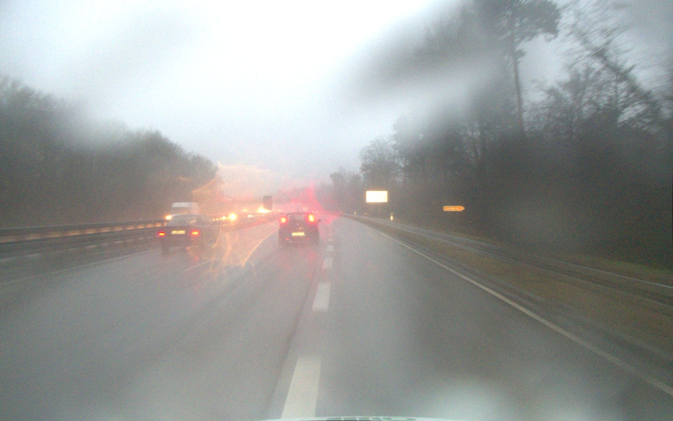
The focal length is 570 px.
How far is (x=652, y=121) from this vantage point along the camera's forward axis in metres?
18.2

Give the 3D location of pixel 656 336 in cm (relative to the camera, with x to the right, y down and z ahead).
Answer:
(375, 148, 675)

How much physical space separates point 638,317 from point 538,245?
18.8 meters

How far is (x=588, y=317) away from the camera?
320 inches

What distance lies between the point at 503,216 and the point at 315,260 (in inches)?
535

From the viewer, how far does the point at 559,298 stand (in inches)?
380

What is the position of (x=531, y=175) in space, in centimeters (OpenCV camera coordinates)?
(971, -152, 2906)

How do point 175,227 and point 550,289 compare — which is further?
point 175,227

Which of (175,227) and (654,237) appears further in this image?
(175,227)

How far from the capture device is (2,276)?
1378cm

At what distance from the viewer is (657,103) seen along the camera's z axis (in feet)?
50.3

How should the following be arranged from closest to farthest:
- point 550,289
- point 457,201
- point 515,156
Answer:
point 550,289
point 515,156
point 457,201

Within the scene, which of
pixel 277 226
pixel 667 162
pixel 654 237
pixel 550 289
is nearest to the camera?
pixel 550 289

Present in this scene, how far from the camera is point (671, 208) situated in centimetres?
1668

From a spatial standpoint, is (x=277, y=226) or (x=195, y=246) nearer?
(x=195, y=246)

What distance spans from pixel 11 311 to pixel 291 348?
17.4ft

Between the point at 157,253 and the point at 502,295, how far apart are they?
1315 cm

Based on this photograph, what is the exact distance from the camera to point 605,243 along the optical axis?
68.1 feet

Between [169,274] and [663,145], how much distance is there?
16754mm

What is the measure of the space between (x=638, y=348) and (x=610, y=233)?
1500 centimetres

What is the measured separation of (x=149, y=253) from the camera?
65.0 ft

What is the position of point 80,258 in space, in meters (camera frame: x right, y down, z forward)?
(-8.59, 1.60, 18.57)

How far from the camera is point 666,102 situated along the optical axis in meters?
15.3
